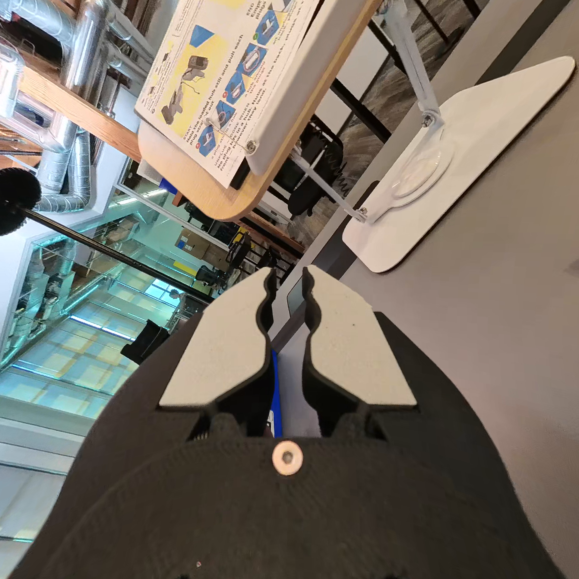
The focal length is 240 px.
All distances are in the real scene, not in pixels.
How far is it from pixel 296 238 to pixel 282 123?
3.073 m

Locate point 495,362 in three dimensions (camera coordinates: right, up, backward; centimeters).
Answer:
(12.1, -4.2, -14.2)

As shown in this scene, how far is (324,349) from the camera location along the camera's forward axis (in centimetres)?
7.8

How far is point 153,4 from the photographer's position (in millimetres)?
2996

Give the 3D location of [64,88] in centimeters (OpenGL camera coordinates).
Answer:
(-183.6, 164.6, -198.6)

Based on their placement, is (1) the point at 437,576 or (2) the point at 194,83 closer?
(1) the point at 437,576

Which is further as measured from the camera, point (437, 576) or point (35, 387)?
point (35, 387)

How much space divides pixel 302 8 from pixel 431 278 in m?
0.246

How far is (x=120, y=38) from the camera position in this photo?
2.315 meters

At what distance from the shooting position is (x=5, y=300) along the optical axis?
8.765 ft

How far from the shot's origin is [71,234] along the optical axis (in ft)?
4.617

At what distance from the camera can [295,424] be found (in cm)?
26.9

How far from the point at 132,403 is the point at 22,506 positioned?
5.449 m

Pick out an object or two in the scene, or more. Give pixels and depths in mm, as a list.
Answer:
- instruction sheet [219, 78]: 254 mm

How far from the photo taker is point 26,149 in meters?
2.798

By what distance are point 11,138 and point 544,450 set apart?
14.465 feet

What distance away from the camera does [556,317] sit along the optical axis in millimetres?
129

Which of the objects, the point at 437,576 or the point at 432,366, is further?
the point at 432,366
